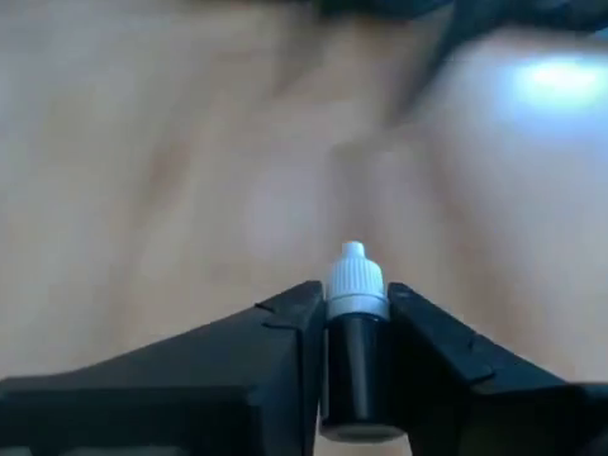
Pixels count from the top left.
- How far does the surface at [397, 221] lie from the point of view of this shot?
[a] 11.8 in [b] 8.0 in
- b
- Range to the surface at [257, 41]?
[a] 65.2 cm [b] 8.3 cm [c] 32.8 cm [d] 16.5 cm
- c
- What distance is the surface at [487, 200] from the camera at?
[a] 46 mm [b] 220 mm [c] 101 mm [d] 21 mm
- b
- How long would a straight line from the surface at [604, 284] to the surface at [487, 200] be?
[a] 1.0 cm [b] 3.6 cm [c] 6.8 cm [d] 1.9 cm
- c
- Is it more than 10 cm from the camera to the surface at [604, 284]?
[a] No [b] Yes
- b
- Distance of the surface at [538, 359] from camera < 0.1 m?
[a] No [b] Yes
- a
